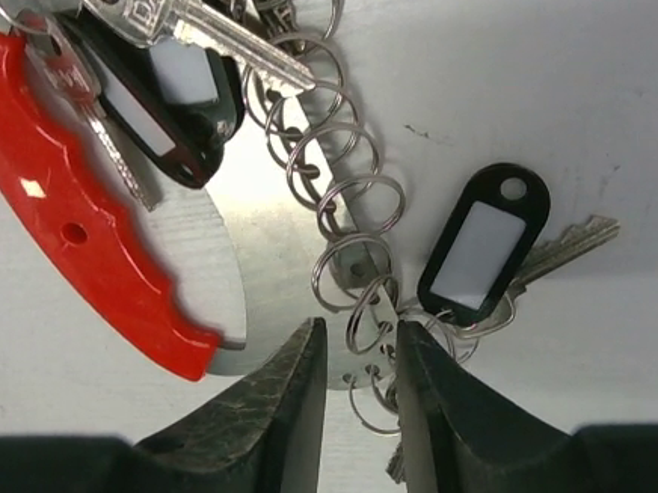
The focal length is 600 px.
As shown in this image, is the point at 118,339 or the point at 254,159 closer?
the point at 254,159

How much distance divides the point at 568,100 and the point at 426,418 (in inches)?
3.35

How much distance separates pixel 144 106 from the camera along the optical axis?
139mm

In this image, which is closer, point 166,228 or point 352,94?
point 352,94

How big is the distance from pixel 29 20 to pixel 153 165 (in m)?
0.04

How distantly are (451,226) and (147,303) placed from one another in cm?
9.1

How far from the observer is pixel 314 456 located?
4.14 inches

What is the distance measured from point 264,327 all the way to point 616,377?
104 millimetres

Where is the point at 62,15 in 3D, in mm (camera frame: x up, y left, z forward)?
(51, 58, 135)

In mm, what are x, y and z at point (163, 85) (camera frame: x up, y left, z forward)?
(37, 38, 141)

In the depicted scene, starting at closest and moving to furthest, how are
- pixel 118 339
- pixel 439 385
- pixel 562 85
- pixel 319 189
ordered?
pixel 439 385, pixel 562 85, pixel 319 189, pixel 118 339

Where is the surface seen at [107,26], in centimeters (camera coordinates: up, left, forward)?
(4.9, 4.9, 13.5)

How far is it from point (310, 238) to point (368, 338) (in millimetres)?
36

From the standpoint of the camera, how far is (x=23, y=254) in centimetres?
18.4

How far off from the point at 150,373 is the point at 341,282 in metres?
0.08

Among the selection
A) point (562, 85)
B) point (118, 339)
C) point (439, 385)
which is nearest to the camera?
point (439, 385)

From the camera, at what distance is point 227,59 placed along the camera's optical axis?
0.14 m

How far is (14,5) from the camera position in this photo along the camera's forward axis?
14.4 cm

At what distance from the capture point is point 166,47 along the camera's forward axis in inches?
5.37

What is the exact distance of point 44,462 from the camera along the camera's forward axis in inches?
1.32

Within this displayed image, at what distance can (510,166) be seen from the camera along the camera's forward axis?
13.9cm

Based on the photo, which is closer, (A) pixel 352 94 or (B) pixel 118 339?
(A) pixel 352 94

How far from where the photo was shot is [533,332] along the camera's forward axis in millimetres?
164
